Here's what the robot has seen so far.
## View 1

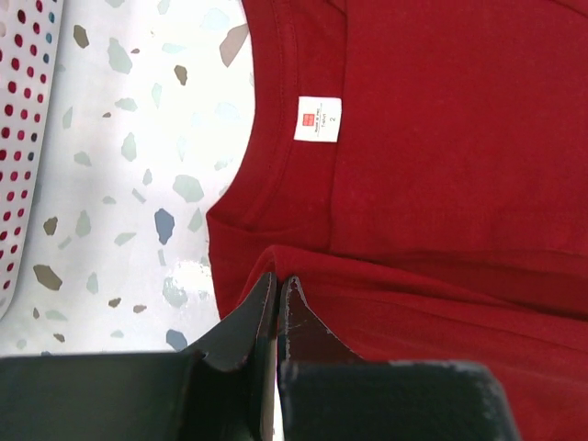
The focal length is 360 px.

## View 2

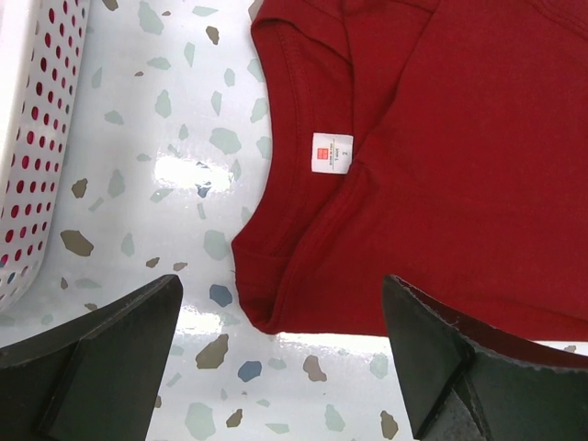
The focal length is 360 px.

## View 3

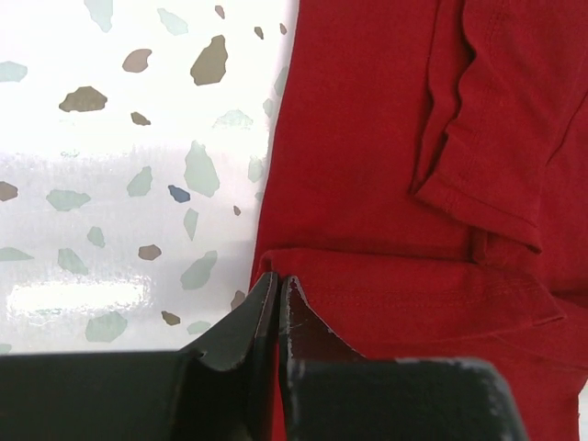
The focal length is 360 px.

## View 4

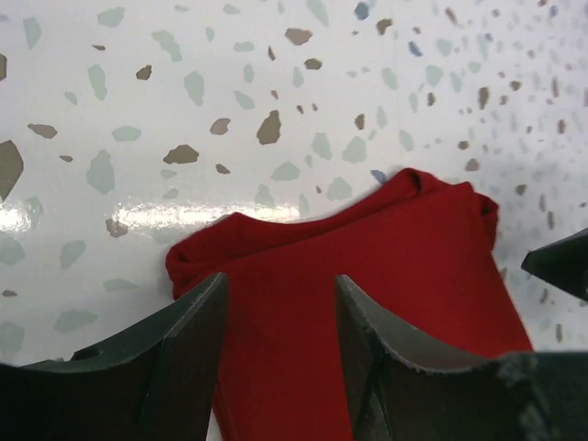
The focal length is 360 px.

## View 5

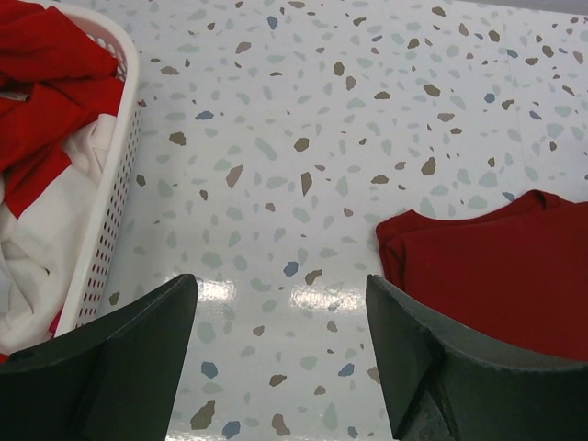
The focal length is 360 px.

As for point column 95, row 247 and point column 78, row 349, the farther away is point column 95, row 247.
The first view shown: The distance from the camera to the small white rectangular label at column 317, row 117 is 207 mm.
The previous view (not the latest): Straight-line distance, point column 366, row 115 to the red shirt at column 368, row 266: 112 mm.
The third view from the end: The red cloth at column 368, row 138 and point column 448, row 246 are 78 mm apart.
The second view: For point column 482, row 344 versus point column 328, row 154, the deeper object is point column 328, row 154.
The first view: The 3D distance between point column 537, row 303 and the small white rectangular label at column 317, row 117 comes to 163 mm.
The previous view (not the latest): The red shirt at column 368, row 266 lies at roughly 238 mm from the camera.
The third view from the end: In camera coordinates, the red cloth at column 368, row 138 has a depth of 177 mm.
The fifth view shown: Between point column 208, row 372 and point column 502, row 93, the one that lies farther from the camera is point column 502, row 93.
